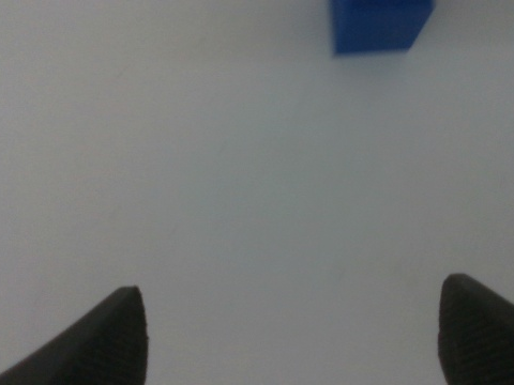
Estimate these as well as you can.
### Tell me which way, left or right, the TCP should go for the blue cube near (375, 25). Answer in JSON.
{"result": "right"}

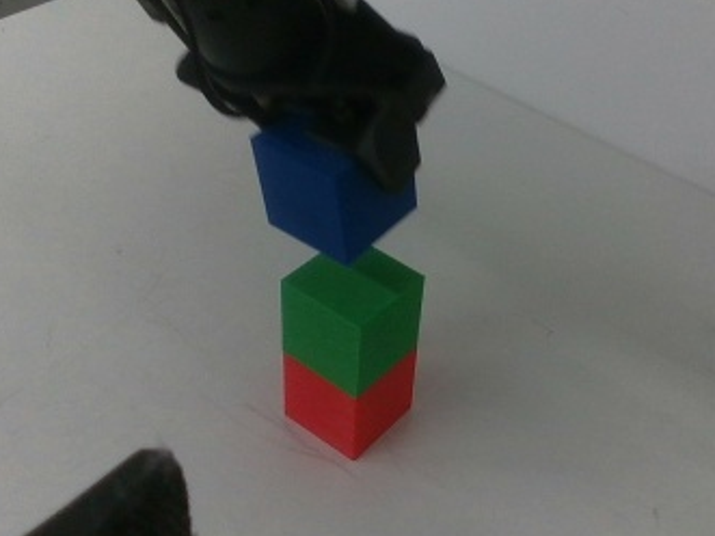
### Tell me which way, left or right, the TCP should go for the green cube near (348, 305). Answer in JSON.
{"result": "left"}

